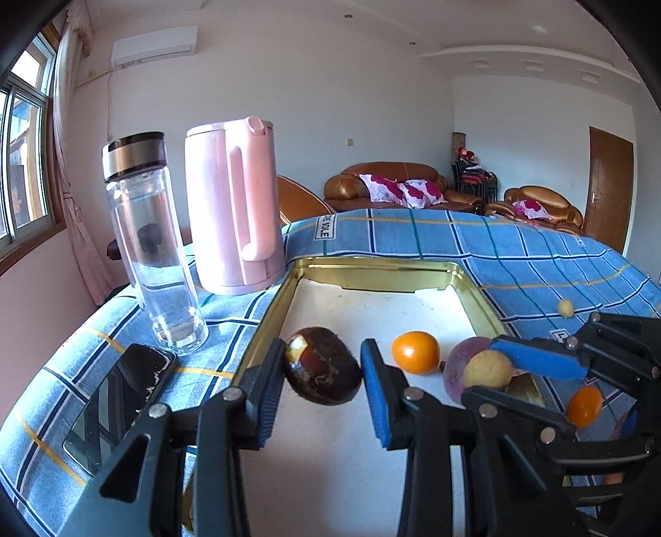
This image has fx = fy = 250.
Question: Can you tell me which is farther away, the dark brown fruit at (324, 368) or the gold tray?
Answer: gold tray

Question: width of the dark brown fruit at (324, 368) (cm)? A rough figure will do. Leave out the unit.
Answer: 3

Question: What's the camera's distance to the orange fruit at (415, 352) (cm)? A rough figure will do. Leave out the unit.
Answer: 18

